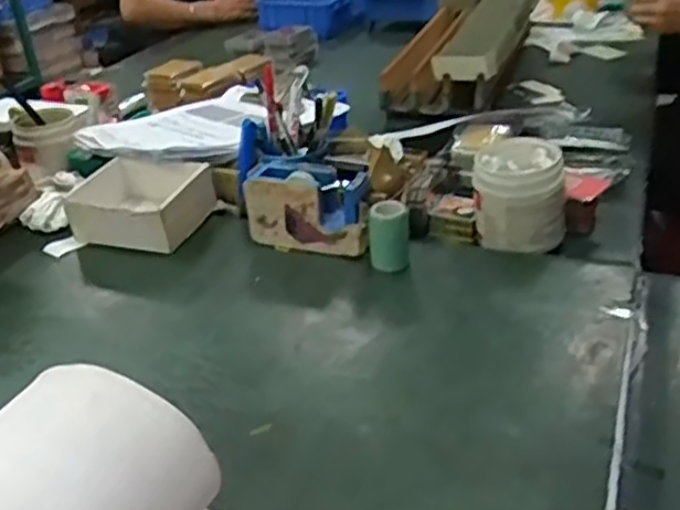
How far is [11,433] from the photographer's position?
421 mm

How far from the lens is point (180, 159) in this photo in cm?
92.4

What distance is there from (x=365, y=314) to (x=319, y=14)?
1.07m

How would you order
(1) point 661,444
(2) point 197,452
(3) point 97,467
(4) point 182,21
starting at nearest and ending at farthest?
(3) point 97,467
(2) point 197,452
(1) point 661,444
(4) point 182,21

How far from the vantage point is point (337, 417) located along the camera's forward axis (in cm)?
61.2

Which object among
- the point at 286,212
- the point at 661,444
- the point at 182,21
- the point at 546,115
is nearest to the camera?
the point at 661,444

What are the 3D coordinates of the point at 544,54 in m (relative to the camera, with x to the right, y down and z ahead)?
(0.360, -0.353, 1.365)

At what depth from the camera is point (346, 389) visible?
2.115 feet

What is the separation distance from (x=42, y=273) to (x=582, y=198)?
61.2 cm

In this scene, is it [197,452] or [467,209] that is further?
[467,209]

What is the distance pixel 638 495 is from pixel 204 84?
36.83 inches

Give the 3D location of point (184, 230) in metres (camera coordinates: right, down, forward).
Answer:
(-0.175, -0.028, 0.856)

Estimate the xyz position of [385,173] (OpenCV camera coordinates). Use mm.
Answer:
(53, -94, 893)

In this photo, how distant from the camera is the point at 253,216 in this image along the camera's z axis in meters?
0.84

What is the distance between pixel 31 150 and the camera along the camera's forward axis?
1.05 m

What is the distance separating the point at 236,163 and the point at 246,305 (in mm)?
263

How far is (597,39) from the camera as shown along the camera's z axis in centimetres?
146.3

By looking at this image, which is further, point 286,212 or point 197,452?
point 286,212

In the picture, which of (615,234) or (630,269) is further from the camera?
(615,234)

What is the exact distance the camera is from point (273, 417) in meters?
0.60

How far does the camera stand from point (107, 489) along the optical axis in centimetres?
38.5

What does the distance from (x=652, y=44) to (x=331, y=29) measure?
0.66 m

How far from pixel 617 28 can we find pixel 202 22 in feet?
3.06
